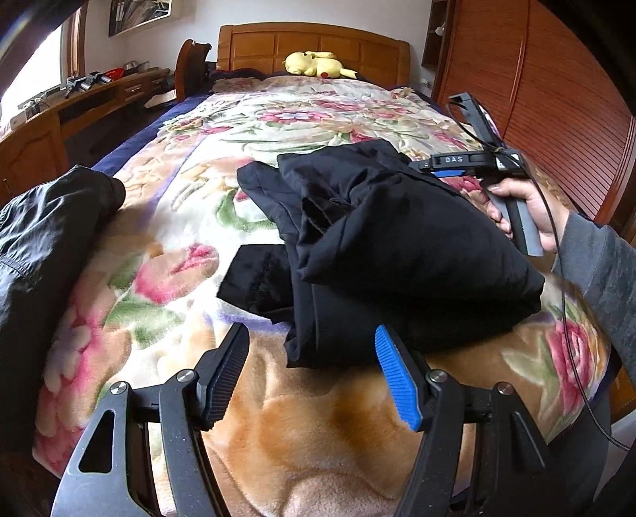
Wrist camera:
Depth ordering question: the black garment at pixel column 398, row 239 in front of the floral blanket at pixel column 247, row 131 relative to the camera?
yes
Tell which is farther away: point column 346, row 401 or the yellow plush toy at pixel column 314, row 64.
yellow plush toy at pixel column 314, row 64
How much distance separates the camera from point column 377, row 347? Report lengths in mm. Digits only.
109
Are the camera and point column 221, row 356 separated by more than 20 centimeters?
no
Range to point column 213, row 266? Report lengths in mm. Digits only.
196
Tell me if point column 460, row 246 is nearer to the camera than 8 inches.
yes
